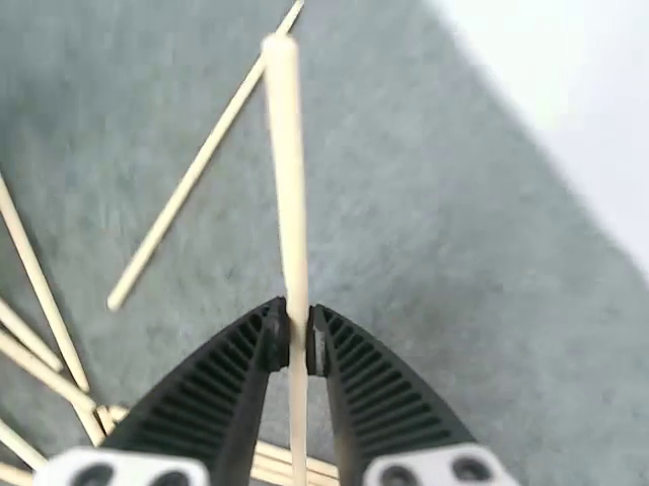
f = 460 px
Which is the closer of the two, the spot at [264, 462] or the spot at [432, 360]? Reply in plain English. I'd say the spot at [264, 462].
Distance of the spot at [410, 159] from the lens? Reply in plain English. Maybe 0.294 m.
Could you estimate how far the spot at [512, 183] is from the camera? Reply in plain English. The depth is 0.314 m.
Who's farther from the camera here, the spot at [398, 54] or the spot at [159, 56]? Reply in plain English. I'd go with the spot at [398, 54].
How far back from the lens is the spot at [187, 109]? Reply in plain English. That's 0.263 m.
